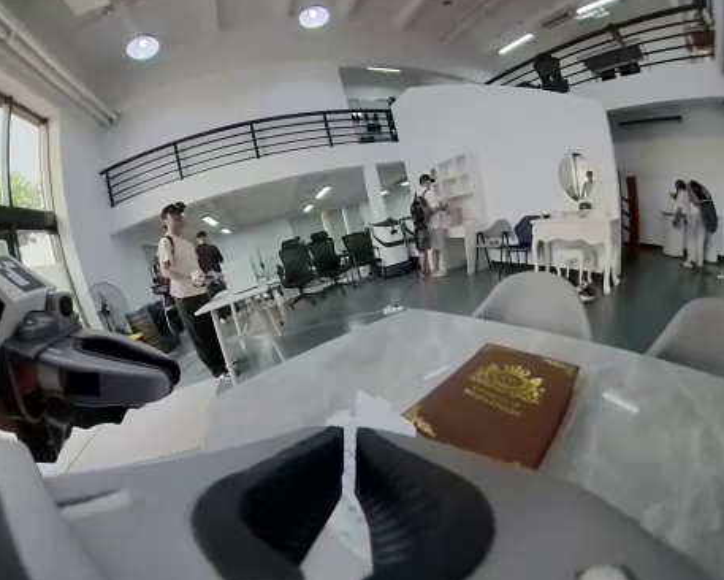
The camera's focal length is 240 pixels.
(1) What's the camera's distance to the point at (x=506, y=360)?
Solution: 1.0 feet
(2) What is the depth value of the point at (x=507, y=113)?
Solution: 8.6 feet
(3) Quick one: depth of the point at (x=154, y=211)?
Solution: 11.1 feet
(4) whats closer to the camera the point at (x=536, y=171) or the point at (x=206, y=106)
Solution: the point at (x=536, y=171)
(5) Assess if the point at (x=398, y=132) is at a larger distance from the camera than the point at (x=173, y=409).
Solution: yes
